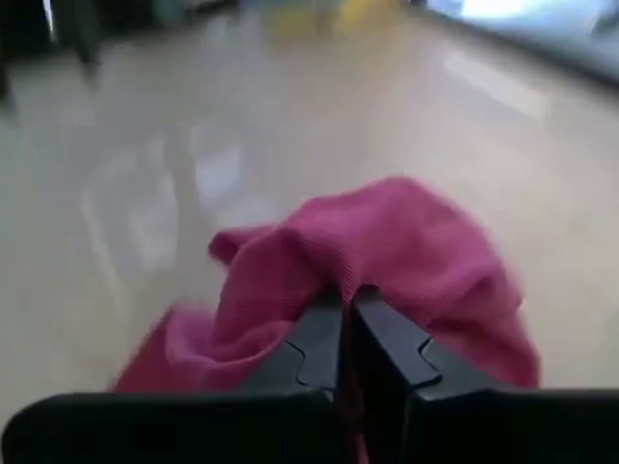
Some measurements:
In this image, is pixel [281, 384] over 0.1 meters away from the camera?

no

